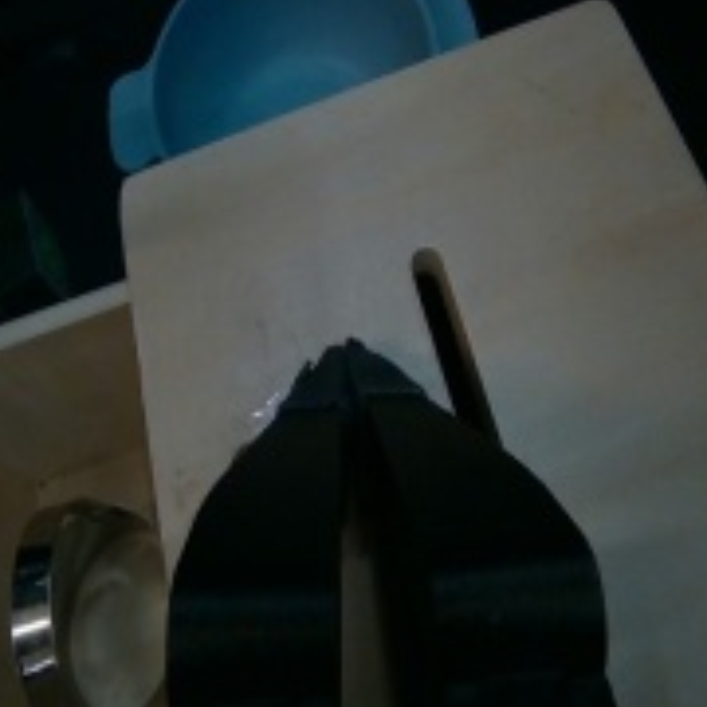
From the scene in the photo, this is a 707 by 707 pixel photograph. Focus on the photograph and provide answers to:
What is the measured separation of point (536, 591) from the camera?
7.3 centimetres

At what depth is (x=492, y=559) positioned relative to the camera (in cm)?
7.5

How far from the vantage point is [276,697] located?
0.071 metres

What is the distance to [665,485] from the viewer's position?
138 millimetres

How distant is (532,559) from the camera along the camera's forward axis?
75 mm

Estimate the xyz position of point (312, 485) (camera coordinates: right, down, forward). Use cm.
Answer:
(-0.6, 1.5, 9.2)

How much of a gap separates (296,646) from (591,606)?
0.034 metres

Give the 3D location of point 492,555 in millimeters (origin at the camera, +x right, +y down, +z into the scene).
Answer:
(17, 18, 75)

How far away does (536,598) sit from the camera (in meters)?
0.073

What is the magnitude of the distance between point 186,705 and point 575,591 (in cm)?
4.6

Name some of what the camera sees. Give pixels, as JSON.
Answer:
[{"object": "wooden box", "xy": [524, 265]}, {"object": "bowl", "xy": [284, 49]}]

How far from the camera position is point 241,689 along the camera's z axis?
0.071 metres

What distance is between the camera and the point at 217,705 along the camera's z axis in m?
0.070
